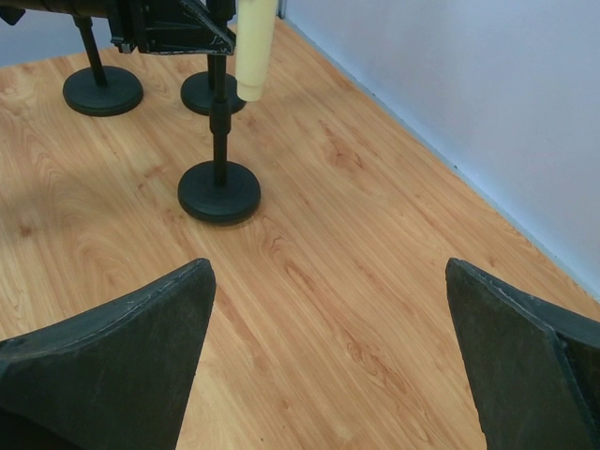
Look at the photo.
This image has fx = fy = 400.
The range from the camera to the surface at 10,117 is 621 millimeters.
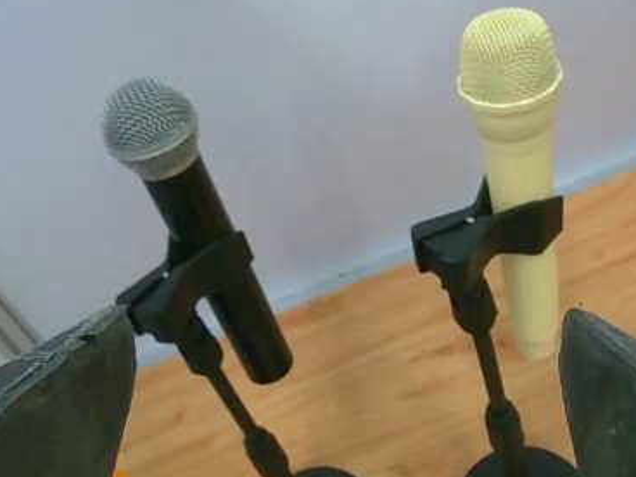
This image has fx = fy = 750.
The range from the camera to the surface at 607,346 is 120 millimeters.
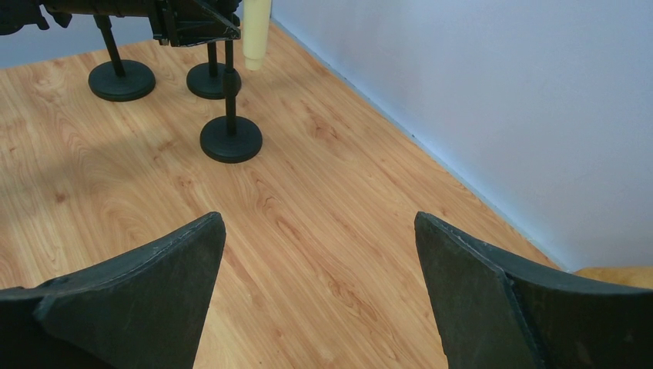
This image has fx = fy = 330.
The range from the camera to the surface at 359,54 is 749 millimeters.
